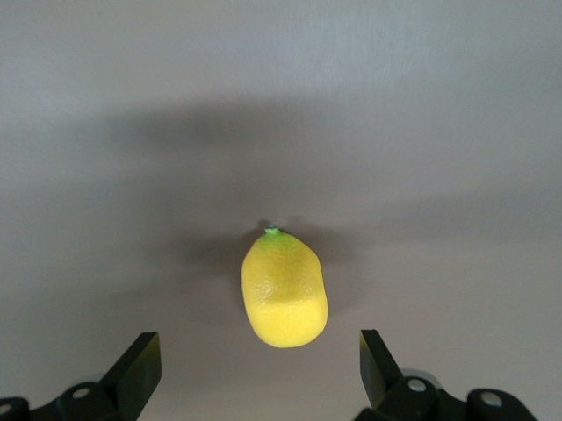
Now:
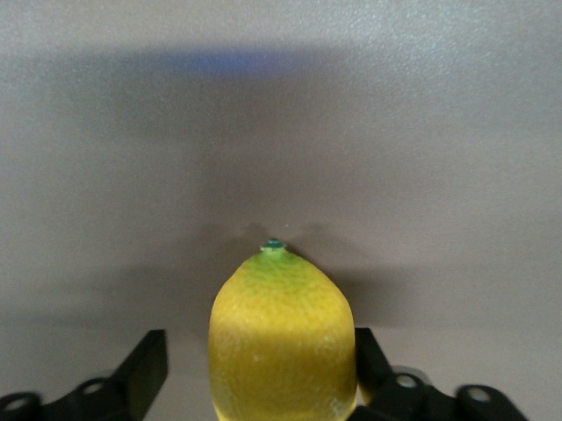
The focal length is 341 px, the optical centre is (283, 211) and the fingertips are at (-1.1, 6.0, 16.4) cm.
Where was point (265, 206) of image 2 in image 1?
[264, 208]
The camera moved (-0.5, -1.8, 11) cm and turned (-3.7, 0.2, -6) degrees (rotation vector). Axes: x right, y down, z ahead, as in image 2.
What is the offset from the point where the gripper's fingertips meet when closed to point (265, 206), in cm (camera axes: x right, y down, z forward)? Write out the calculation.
Match in image 1: (264, 208)
Lens distortion: small
Without the rotation = (264, 208) rotated by (3.7, -0.2, 6) degrees = (264, 184)
Parallax in y = 184 − 206 = -22 px
Pixels from centre = 184 − 211 = -27 px
Depth = (focal length × move down − pixels from centre × move ahead) / parallax = (341 × (-1.8) − (-27) × 11) / (-22) = (-613.8 − (-297)) / (-22) = -316.8 / (-22) = 14.4 cm
Right of the camera = (x − centre x) × depth / focal length = (265 − 283) × 14.4 / 341 = -0.8 cm
Down from the camera = (y − centre y) × depth / focal length = (206 − 211) × 14.4 / 341 = -0.2 cm
Offset = (right, down, depth) − fingertips = (-0.8, -0.2, 14.4) − (-1.1, 6.0, 16.4) = (0.3, -6.2, -2.0) cm
Would closing now pinch that exact spot? no
